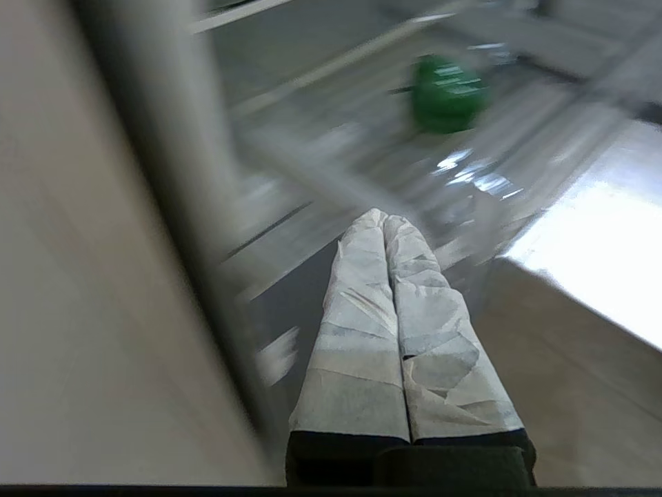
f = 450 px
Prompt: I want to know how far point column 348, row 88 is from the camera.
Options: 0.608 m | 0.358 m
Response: 0.608 m

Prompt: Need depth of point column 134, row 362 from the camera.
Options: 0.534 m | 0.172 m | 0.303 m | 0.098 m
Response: 0.534 m

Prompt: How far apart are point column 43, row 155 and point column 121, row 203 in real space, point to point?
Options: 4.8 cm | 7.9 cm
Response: 7.9 cm

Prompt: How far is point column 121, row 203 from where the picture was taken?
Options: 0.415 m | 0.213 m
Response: 0.415 m

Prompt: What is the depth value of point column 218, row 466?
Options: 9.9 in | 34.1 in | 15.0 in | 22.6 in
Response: 34.1 in

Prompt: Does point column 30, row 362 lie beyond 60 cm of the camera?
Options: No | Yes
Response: No

